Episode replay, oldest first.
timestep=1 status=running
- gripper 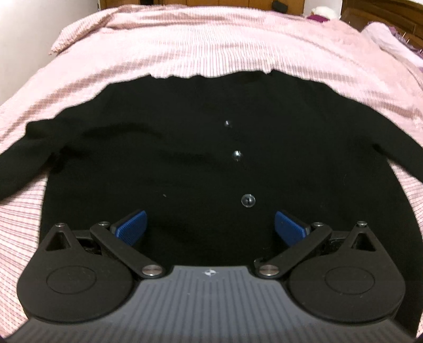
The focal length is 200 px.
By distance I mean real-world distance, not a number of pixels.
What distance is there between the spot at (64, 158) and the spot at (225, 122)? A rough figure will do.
8 inches

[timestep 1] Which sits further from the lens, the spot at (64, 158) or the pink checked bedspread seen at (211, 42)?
The pink checked bedspread seen at (211, 42)

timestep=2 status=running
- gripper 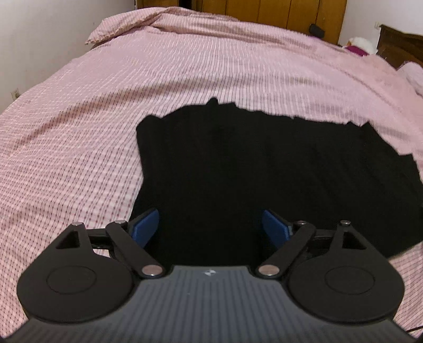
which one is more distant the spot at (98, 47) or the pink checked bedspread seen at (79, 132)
The spot at (98, 47)

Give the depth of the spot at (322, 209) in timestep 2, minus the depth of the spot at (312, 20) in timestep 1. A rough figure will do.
-32 inches

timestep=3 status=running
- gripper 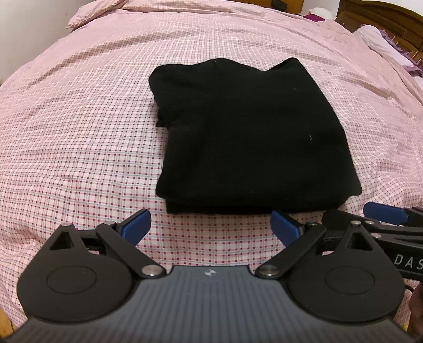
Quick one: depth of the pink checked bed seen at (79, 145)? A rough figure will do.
8 inches

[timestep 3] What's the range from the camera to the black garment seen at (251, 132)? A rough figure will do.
7 inches

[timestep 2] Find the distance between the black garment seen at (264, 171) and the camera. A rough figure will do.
8 inches

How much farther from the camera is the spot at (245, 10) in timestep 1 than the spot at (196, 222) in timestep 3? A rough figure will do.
25 inches

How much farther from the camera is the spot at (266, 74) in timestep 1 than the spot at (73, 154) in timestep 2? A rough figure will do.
5 inches

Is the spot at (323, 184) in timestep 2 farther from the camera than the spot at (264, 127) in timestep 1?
No

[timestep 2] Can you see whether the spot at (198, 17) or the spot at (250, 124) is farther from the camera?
The spot at (198, 17)

